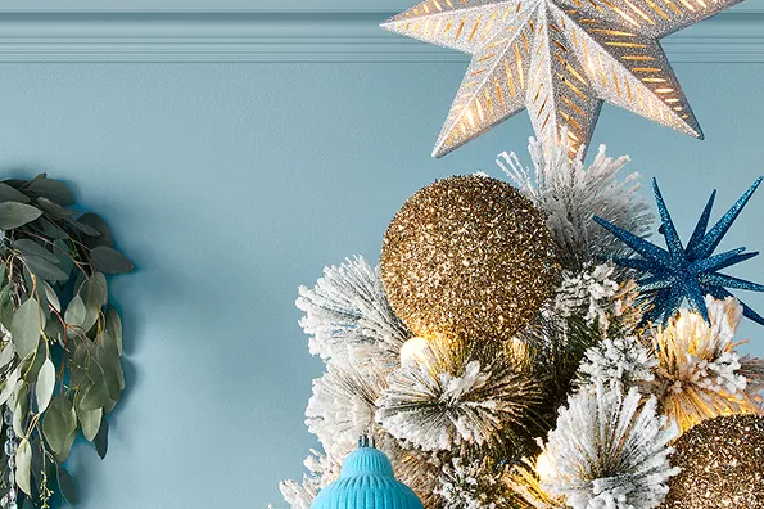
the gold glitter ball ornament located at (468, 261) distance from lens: 1.003 m.
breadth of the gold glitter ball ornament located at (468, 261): 0.129 m.
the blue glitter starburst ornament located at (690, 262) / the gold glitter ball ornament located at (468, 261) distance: 0.181 m.
